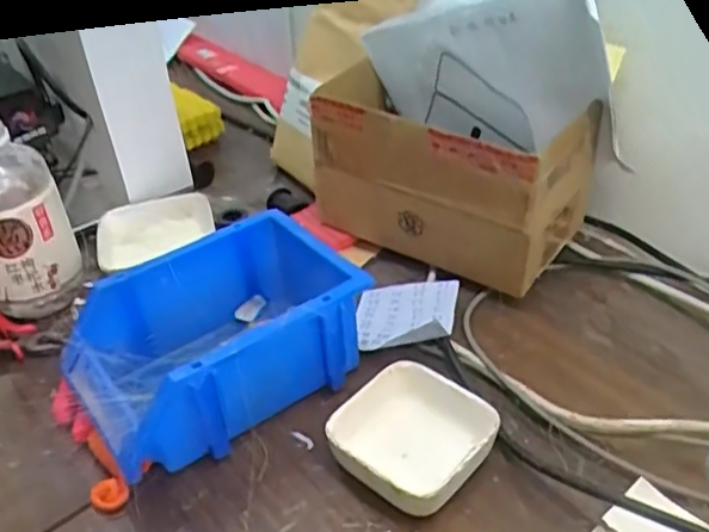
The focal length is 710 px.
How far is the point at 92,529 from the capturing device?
0.414 m

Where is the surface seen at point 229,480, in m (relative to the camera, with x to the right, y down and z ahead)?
(-0.076, 0.131, 0.435)

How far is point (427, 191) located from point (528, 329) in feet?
0.419

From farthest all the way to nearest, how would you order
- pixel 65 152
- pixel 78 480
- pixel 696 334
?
pixel 65 152 > pixel 696 334 > pixel 78 480

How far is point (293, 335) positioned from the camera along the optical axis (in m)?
0.437

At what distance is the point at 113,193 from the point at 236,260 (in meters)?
0.354

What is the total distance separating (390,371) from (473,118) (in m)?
0.248

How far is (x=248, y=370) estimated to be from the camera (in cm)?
43.3

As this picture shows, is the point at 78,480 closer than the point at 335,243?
Yes

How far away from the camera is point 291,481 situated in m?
0.434

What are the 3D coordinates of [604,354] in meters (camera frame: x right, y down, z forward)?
(0.176, 0.063, 0.501)

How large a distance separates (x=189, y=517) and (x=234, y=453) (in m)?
0.048

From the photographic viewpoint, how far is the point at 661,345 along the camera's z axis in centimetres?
50.3

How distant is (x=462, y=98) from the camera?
0.580 meters

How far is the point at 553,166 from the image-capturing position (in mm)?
496

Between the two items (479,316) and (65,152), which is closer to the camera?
(479,316)

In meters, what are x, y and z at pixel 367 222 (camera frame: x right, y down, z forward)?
(0.011, -0.038, 0.628)

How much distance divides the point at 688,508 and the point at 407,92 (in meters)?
0.385

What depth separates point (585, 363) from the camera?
498mm

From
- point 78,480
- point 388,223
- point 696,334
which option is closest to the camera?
point 78,480

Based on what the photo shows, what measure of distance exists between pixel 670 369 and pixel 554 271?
0.421ft

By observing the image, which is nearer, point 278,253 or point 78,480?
point 78,480

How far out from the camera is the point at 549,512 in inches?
15.86
